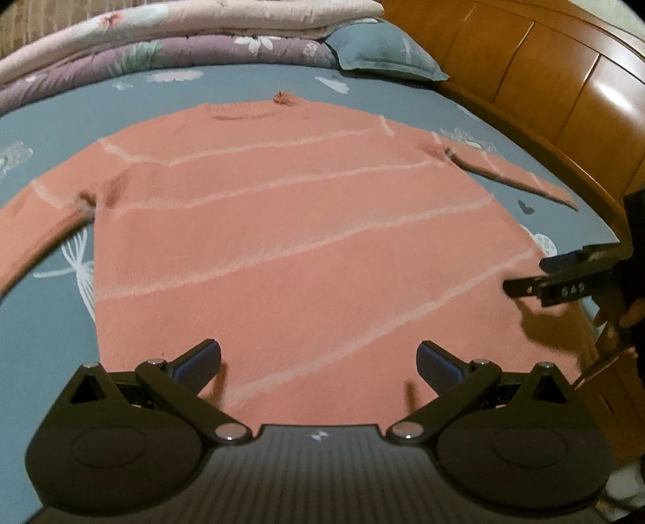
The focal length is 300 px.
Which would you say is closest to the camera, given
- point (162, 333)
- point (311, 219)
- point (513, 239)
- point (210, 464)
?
point (210, 464)

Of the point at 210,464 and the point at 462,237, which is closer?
the point at 210,464

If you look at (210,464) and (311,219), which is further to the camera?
(311,219)

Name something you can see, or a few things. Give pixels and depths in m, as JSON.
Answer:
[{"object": "pink sweater", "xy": [290, 241], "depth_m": 0.234}]

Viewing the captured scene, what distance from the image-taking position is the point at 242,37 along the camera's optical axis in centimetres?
66.8

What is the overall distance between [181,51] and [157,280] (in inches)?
30.85

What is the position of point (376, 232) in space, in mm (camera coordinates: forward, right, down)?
(262, 50, -34)

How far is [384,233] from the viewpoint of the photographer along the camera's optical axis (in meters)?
0.263

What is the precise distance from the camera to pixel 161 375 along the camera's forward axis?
83mm

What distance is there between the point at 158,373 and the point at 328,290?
14.0cm

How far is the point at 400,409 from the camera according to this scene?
161 mm

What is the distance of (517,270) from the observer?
276 millimetres

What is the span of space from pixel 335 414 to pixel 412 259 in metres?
0.148

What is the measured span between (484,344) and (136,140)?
43.4 centimetres

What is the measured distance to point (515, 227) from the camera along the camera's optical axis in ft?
1.103

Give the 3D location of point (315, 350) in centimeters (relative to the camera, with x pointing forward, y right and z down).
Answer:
(17.6, -0.3, 4.7)

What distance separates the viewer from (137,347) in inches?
5.85

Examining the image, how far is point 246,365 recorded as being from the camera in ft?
0.528
